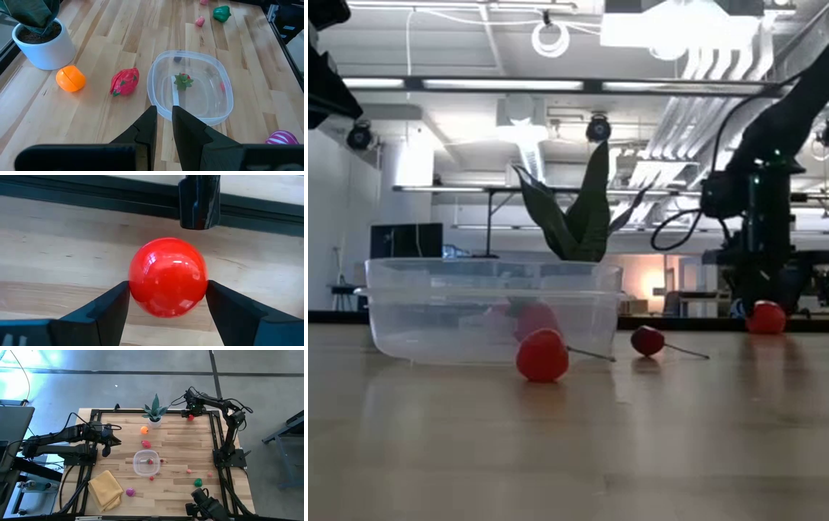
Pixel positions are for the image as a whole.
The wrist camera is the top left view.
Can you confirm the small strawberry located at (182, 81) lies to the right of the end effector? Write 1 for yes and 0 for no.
1
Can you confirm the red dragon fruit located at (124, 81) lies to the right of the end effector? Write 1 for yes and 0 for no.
0
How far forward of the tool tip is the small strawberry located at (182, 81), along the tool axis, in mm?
249 mm.
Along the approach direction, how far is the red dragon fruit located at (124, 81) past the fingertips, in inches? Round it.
7 in.
